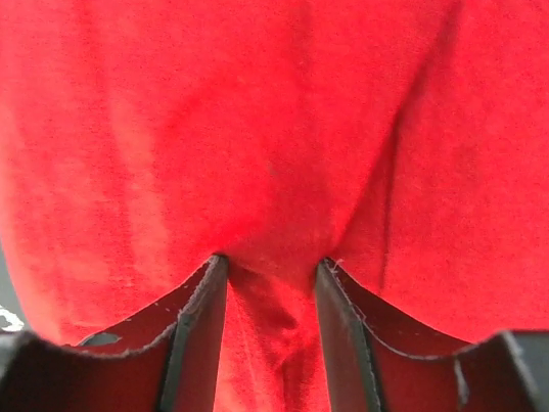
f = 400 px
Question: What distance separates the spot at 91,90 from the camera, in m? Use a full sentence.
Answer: The spot at 91,90 is at a depth of 0.14 meters.

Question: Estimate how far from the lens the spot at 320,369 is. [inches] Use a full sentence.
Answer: From where the picture was taken, the spot at 320,369 is about 7 inches away.

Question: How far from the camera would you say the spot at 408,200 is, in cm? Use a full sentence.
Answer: The range from the camera to the spot at 408,200 is 14 centimeters.

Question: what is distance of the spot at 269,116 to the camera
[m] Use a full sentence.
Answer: Looking through the camera, the spot at 269,116 is about 0.13 meters away.

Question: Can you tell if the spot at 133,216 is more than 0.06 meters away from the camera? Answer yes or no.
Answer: Yes.

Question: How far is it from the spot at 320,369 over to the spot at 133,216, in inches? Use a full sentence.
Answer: distance from the spot at 320,369 to the spot at 133,216 is roughly 4 inches

